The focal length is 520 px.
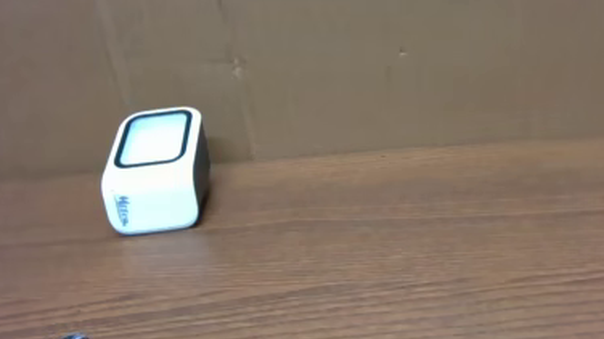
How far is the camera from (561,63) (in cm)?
55.9

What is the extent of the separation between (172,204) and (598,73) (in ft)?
1.573

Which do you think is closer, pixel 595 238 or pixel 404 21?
pixel 595 238

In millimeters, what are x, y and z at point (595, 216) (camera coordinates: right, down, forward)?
(258, 41, 436)

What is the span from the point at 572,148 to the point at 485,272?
0.259 metres

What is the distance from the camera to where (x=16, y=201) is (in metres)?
0.652

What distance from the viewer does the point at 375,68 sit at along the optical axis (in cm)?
59.2

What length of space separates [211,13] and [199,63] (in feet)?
0.199

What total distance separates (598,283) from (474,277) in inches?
3.46

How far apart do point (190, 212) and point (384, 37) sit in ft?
0.923

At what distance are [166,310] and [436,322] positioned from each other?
0.206 meters

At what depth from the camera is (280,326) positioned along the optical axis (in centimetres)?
37.5

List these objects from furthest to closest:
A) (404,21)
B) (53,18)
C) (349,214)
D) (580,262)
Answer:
(53,18) → (404,21) → (349,214) → (580,262)

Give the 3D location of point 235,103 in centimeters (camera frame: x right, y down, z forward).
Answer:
(-7.8, -7.9, 63.8)

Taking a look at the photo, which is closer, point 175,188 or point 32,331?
point 32,331

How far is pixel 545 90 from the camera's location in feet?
1.883

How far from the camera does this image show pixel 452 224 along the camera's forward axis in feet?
1.511

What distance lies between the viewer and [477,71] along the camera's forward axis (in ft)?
1.891

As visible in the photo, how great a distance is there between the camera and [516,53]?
1.840 ft

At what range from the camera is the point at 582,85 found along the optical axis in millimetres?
566

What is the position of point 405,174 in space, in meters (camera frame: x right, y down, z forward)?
(0.115, 0.005, 0.566)

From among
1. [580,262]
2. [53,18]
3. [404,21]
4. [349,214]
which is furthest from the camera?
[53,18]

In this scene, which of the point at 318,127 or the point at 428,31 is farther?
the point at 318,127
